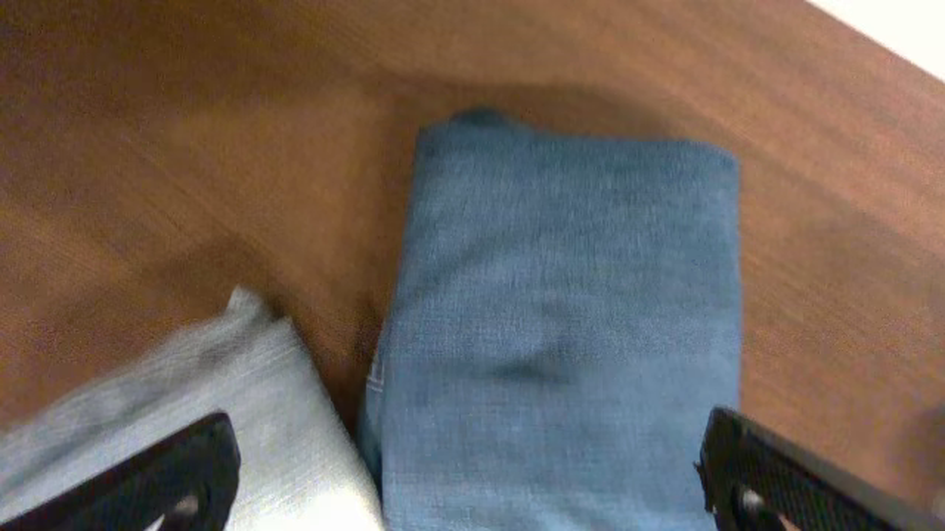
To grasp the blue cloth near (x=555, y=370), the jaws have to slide right.
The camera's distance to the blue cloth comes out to 21.9 centimetres.
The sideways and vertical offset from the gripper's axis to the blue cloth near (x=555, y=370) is 3.8 centimetres right and 6.7 centimetres down.
